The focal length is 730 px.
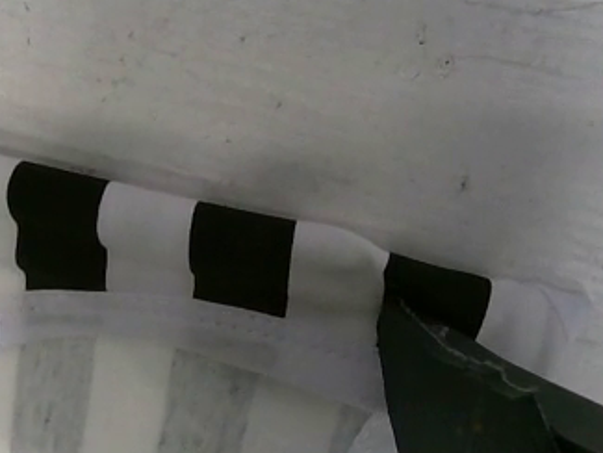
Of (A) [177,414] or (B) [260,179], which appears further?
(A) [177,414]

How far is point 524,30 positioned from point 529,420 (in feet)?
0.237

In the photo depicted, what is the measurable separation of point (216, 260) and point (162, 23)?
0.049m

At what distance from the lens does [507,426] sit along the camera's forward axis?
0.091 meters

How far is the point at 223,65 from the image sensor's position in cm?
14.1

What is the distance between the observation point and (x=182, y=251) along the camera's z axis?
0.496 ft

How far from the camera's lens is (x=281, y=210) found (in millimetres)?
149

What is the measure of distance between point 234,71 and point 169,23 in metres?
0.016

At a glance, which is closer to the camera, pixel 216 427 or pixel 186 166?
pixel 186 166

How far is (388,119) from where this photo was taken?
0.140 metres

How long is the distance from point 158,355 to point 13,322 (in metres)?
0.037

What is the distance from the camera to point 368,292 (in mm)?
149

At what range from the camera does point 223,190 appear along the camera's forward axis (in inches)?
5.88

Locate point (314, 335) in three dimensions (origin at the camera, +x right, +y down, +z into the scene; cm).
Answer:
(0.2, 2.3, 15.6)

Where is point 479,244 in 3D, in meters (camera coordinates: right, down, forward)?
(0.034, 0.003, 0.145)

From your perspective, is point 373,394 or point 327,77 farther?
point 373,394

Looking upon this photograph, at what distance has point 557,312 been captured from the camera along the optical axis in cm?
14.8

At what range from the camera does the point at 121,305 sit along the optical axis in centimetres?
16.0

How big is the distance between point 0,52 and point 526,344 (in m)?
0.122

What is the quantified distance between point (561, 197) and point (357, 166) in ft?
0.124

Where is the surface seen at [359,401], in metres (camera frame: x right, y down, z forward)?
(0.012, 0.038, 0.161)
